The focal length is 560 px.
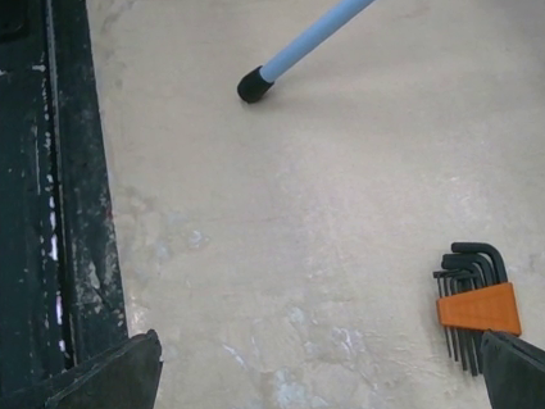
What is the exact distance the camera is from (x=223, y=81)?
0.442 metres

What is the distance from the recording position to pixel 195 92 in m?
0.441

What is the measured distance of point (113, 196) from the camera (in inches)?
16.08

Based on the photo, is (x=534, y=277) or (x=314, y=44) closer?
(x=534, y=277)

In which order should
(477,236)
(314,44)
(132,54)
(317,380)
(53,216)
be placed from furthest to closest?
(132,54) → (53,216) → (314,44) → (477,236) → (317,380)

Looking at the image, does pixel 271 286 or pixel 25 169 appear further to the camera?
pixel 25 169

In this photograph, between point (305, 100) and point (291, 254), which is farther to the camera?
point (305, 100)

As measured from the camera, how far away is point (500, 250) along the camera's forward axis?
341 millimetres

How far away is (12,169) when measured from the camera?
0.428 m

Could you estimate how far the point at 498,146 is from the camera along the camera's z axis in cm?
37.5

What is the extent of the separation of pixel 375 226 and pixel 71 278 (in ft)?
0.671

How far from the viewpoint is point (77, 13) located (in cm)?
50.4

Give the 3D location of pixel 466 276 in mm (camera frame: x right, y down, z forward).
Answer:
(116, 43, 322)

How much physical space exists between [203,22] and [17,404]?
424mm

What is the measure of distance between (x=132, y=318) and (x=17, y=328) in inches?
2.88

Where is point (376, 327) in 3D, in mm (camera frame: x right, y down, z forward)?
(64, 75, 333)

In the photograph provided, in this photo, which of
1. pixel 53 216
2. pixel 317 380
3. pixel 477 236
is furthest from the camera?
pixel 53 216

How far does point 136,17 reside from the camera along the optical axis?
1.609 ft

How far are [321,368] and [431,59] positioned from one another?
0.810 ft

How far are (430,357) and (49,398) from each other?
0.868 ft

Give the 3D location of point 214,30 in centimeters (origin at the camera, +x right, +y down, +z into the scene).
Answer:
(-4.6, -14.4, 46.9)

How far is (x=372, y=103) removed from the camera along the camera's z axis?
1.344ft

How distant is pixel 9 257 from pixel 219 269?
14.5 cm
